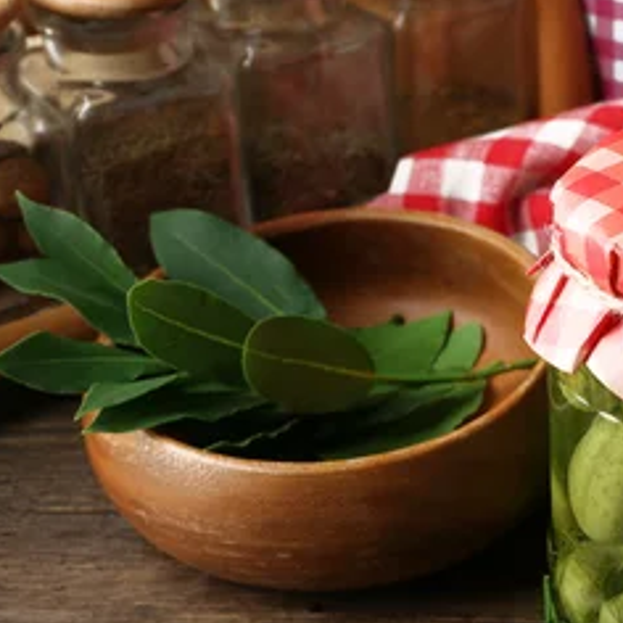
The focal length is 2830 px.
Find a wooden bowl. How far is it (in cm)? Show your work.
Position in the image: (365, 489)
Edges: (201, 568), (529, 262)
Size in pixels = sqrt((529 - 201)**2 + (568 - 262)**2) = 449 px
Real size ~ 11.5 cm
Distance = focal length * real size / size in pixels = 2830 * 11.5 / 449 = 72.5 cm
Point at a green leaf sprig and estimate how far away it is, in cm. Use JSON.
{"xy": [233, 349], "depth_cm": 73.7}
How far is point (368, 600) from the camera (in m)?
0.748
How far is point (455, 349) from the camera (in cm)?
79.0
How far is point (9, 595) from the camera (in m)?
0.749
